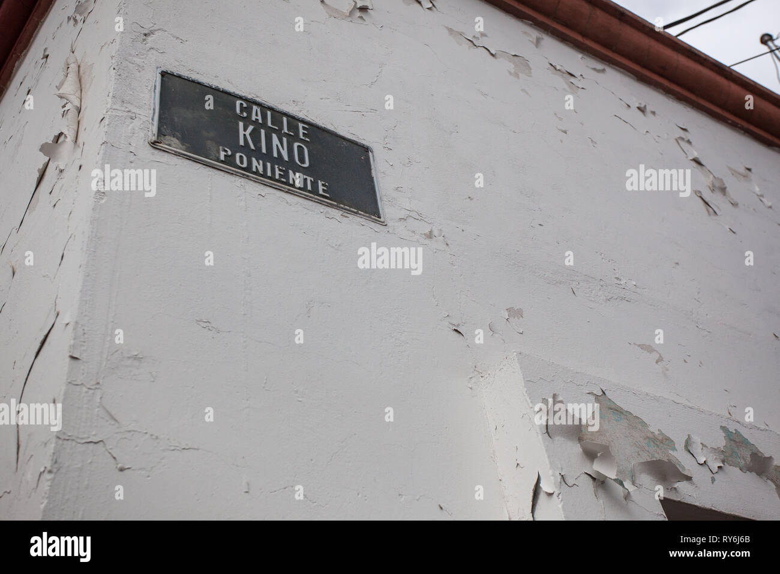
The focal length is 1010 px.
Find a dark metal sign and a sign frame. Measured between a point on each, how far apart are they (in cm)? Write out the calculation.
Dark metal sign: at (264, 146), depth ≈ 193.3 cm
Sign frame: at (249, 175), depth ≈ 186.7 cm
Difference across the image ≈ 6.6 cm
Depth difference = 193.3 − 186.7 = 6.6 cm
Total distance = √(difference across the image² + depth difference²) = √(6.6² + 6.6²) = 9.3 cm
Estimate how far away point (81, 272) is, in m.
1.596
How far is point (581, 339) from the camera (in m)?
2.090
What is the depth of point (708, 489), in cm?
190.3
